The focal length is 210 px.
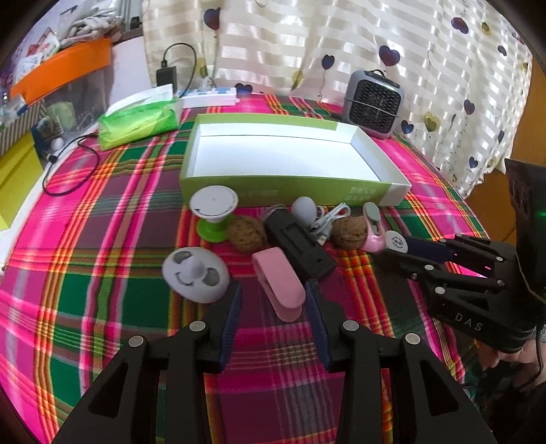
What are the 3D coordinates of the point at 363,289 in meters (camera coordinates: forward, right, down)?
(0.153, 0.072, 0.046)

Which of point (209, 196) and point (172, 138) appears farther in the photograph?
point (172, 138)

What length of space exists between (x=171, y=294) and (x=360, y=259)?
15.4 centimetres

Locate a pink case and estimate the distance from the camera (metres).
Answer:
[279,285], 0.127 metres

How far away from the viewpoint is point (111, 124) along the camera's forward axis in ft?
0.729

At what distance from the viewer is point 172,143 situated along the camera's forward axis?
0.250 m

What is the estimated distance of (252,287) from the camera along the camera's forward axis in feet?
0.467

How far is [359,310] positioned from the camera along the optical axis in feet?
0.462

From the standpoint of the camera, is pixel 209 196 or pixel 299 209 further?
pixel 299 209

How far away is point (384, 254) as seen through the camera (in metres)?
0.157

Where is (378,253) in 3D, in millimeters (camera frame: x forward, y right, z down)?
(162, 89, 18)

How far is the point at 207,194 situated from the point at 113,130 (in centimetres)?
24.7

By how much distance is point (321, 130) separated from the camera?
28.6cm

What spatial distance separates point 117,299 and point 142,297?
0.87 inches

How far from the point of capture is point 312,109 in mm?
430

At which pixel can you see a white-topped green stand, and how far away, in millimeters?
[214, 212], 140 millimeters

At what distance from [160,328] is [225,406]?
0.065 m

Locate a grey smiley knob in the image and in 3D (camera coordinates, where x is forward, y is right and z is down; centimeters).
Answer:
(195, 274), at (11.8, -4.6, 2.6)

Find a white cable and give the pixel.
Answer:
(328, 219)

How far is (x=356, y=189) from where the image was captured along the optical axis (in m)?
0.190

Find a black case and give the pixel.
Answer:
(299, 241)
